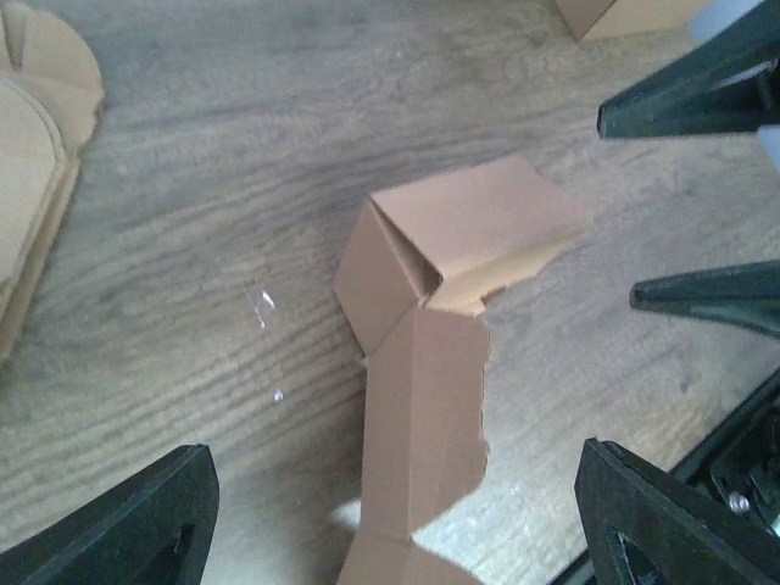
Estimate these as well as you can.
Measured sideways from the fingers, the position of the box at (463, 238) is 3 centimeters to the right.
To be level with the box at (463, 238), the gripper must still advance 14 centimeters.
